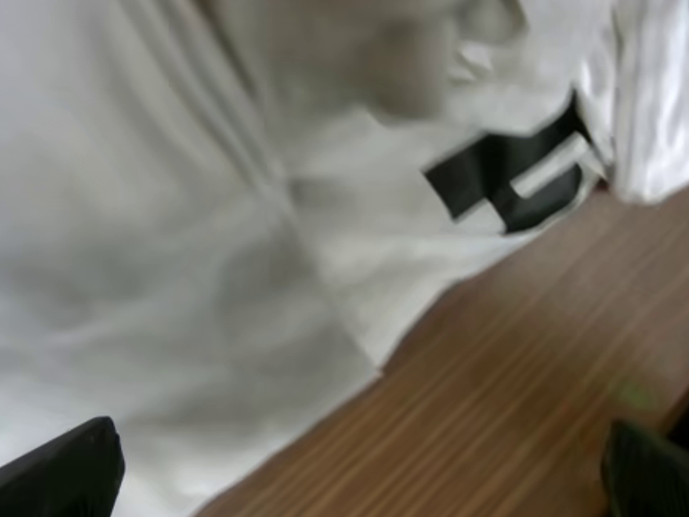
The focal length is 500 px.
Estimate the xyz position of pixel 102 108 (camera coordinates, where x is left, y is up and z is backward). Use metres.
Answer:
(0.062, 0.038, -0.129)

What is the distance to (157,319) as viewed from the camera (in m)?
0.147

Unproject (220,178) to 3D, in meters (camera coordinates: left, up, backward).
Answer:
(0.036, 0.023, -0.147)

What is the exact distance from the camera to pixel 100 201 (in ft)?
0.437

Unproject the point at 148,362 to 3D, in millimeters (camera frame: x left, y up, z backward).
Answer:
(57, -31, -148)

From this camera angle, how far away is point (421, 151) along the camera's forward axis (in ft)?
0.575

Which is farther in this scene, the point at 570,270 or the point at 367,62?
the point at 570,270

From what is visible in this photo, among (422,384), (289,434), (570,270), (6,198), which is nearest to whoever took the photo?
(6,198)

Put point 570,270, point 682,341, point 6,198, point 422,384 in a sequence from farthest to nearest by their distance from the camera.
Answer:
point 682,341, point 570,270, point 422,384, point 6,198

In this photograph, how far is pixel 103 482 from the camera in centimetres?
9.1

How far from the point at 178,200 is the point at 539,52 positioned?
12.0cm

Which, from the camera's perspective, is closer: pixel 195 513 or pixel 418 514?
pixel 195 513

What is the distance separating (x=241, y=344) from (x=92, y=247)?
5.3 cm

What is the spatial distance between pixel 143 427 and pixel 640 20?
0.715 ft

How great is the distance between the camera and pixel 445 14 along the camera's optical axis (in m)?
0.141

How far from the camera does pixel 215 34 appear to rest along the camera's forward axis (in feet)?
0.455

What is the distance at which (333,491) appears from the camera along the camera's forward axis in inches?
7.69

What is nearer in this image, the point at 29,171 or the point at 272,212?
the point at 29,171

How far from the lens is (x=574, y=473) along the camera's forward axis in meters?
0.284

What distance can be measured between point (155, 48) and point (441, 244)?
0.111 meters

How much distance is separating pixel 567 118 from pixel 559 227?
0.197 feet

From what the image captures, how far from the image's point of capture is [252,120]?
0.149 metres

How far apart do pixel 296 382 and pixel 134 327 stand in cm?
5.8
